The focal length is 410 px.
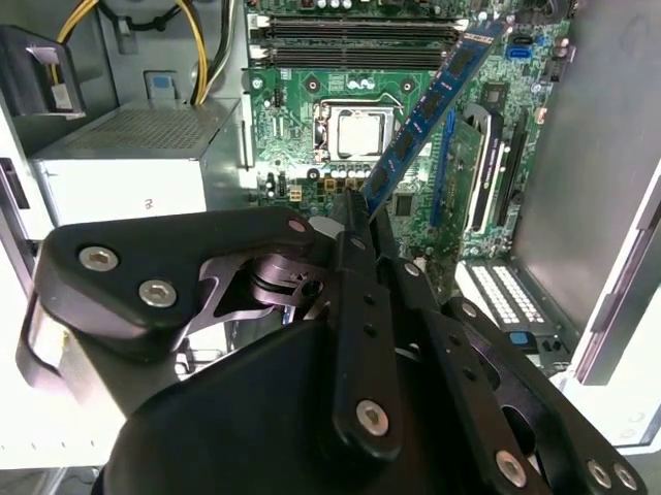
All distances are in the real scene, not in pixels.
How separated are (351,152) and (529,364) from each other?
25.8 cm

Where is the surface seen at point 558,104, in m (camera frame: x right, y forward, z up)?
(0.183, 0.324, 0.112)

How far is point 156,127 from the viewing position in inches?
10.02

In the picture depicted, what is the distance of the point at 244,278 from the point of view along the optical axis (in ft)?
0.372

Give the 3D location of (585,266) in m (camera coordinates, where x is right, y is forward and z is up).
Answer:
(0.188, 0.297, -0.016)

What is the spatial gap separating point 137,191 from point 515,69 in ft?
0.949

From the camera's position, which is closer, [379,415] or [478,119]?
[379,415]

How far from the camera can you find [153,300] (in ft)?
0.238

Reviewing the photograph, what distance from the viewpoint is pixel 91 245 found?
0.076 m

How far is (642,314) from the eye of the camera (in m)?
0.245

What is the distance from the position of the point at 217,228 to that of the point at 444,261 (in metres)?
0.281

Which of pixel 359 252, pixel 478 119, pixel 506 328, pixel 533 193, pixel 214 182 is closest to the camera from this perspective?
pixel 359 252

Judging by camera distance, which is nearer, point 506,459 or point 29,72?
point 506,459

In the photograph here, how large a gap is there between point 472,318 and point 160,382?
86 mm

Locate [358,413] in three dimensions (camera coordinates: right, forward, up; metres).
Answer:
(0.005, 0.065, -0.027)

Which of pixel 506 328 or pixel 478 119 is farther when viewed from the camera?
pixel 506 328

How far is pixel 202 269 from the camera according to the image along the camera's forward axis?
89 millimetres

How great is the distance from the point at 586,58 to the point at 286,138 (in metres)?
0.230

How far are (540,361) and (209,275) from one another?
27.4 cm

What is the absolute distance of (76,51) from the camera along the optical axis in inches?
10.38

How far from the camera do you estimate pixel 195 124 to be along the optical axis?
0.261 m

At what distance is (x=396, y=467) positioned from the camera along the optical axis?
6.7 cm

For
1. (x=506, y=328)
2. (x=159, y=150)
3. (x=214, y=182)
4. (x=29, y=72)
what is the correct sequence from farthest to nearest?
(x=506, y=328), (x=214, y=182), (x=159, y=150), (x=29, y=72)
